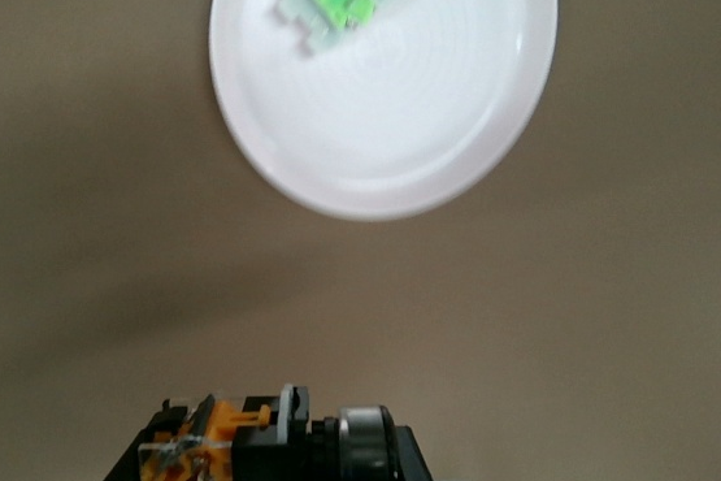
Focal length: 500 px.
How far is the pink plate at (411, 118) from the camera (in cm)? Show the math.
Physical size ≈ 18.4 cm
Edge pixels: (213, 85), (544, 85)
Size in the image = 544 − 213 = 331 px
Distance = focal length × physical size ÷ size in the image = 500 × 18.4 ÷ 331 = 27.8 cm
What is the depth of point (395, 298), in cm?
35.3
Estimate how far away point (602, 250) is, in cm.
36.3
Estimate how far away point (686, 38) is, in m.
0.30
